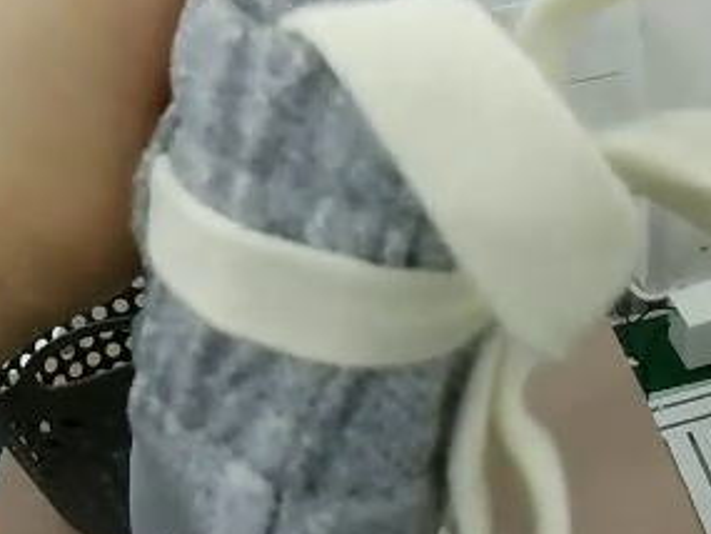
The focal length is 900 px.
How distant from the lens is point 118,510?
669 mm

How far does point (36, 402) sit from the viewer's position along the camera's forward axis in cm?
58.9

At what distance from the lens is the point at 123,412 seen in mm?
614

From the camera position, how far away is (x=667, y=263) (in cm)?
199.3

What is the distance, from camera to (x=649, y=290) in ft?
6.598

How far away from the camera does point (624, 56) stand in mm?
1730

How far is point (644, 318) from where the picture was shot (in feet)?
5.757
